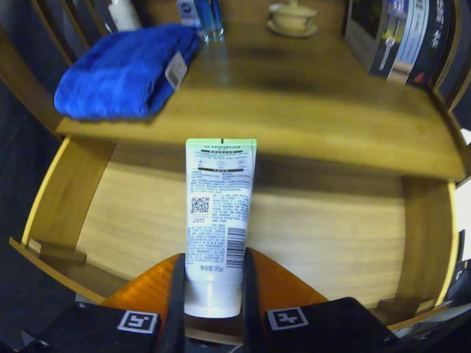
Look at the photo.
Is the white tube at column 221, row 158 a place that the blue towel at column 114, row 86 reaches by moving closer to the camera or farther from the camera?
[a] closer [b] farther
a
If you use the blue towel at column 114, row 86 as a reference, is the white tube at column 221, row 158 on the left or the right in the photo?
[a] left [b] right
b
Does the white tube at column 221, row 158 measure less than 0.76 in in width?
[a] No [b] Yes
a
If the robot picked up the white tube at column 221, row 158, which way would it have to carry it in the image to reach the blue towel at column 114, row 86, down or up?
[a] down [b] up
b
